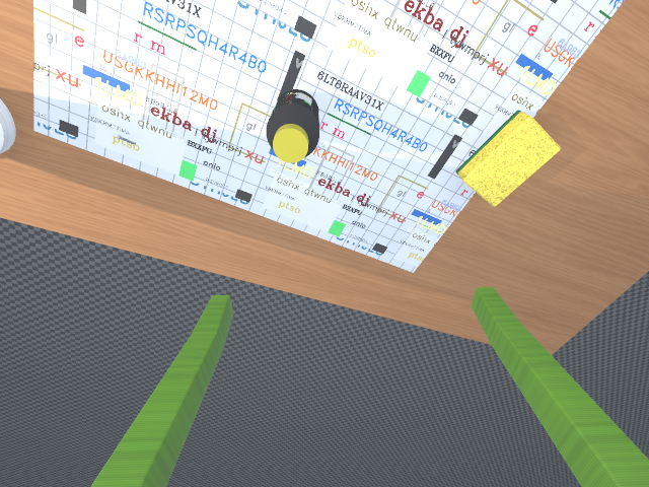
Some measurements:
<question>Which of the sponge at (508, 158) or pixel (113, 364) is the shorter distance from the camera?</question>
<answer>Between the sponge at (508, 158) and pixel (113, 364), the lens is nearest to the sponge at (508, 158).</answer>
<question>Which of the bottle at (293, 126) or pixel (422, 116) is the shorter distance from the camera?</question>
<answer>Between the bottle at (293, 126) and pixel (422, 116), the lens is nearest to the bottle at (293, 126).</answer>
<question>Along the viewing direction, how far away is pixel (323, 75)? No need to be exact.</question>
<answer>From the lens, pixel (323, 75) is about 36 cm away.</answer>
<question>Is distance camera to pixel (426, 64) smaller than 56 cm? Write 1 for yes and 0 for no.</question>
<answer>1</answer>
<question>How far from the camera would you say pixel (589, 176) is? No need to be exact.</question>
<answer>Pixel (589, 176) has a depth from the camera of 43 cm.</answer>
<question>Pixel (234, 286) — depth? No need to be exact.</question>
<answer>In camera coordinates, pixel (234, 286) has a depth of 174 cm.</answer>
